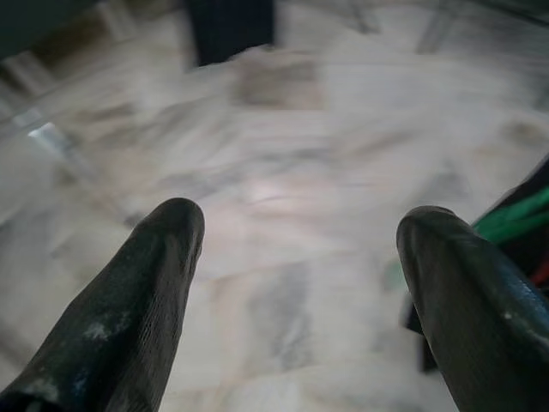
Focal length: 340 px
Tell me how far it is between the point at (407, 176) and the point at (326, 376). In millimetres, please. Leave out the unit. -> 545
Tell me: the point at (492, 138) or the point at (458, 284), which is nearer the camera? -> point at (458, 284)
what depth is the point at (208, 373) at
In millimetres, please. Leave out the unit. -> 785
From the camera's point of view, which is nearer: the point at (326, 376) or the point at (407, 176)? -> point at (326, 376)
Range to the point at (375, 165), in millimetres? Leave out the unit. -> 952
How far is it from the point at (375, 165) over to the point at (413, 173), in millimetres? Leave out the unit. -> 104
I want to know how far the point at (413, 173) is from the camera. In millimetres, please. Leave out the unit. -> 927
